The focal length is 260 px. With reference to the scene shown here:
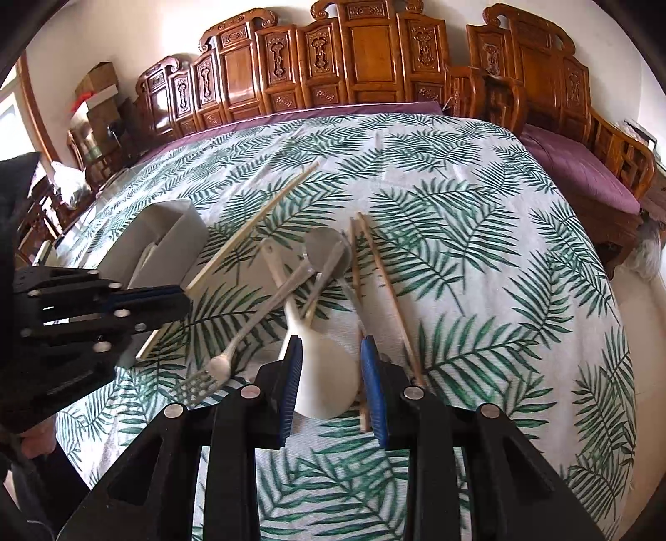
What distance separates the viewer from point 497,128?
1.382 feet

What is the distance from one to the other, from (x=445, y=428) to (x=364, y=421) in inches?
3.96

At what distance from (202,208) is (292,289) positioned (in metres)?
0.24

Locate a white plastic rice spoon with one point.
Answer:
(327, 375)

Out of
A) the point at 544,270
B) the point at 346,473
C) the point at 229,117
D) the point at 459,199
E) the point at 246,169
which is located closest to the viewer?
the point at 346,473

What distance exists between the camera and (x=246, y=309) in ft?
0.72

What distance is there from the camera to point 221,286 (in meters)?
0.24

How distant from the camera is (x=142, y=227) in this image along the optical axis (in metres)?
0.29

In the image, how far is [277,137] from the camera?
0.49 m

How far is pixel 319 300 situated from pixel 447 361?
0.373 ft

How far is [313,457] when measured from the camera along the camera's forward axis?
0.14 m

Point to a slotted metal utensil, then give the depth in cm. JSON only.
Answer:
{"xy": [196, 387], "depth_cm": 17.8}

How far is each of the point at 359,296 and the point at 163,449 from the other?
0.18m

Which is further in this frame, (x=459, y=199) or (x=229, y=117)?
(x=229, y=117)

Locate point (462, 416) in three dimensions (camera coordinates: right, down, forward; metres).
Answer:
(0.043, 0.045, 0.068)

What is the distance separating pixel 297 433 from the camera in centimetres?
14.9

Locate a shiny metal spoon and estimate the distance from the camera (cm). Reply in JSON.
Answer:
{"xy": [327, 250], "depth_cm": 22.8}

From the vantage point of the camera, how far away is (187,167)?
49.9 cm

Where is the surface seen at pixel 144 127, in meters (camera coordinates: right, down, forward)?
(-1.403, -1.153, 1.278)

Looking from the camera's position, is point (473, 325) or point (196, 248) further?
point (196, 248)
